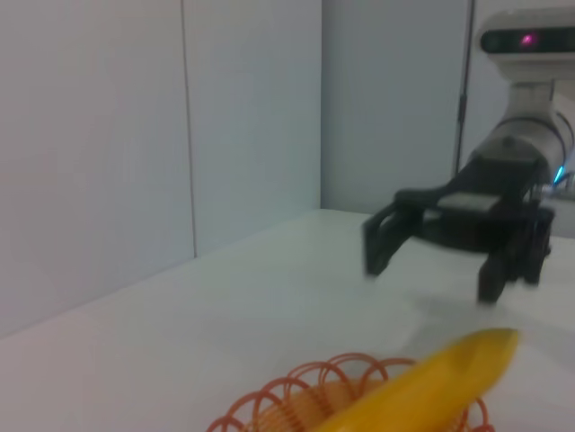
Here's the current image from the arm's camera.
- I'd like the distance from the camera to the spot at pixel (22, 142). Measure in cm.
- 48.1 centimeters.
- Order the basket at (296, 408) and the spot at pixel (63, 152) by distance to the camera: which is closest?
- The basket at (296, 408).
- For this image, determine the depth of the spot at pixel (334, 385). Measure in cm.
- 34.0 centimeters.
